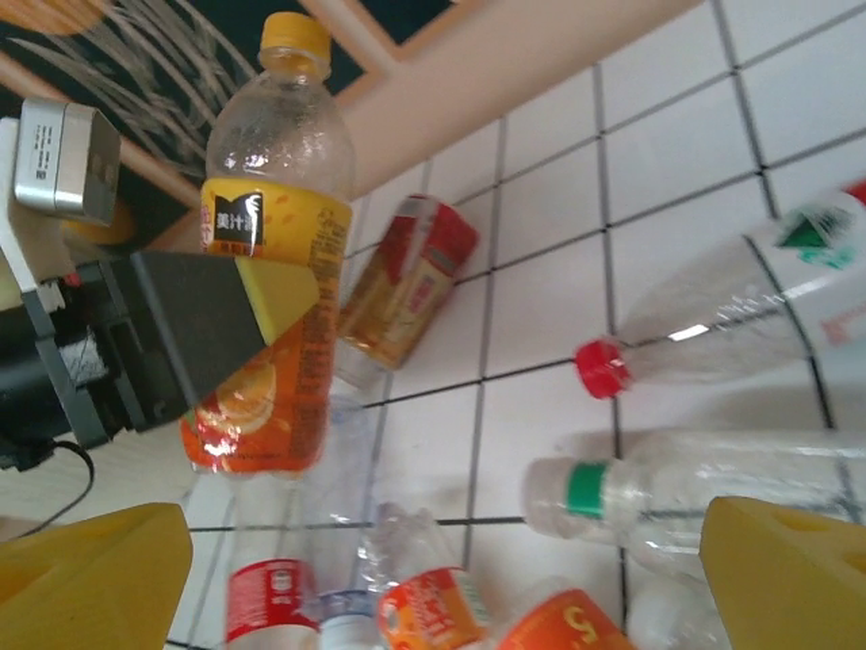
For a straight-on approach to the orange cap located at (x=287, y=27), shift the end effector 6.6 cm to the left and 8.7 cm up.
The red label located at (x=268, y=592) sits 31.8 cm from the gripper's fingertips.
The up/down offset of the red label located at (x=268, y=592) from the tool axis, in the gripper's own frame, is 24.3 cm down.
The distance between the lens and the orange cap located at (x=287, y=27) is 23.2 cm.
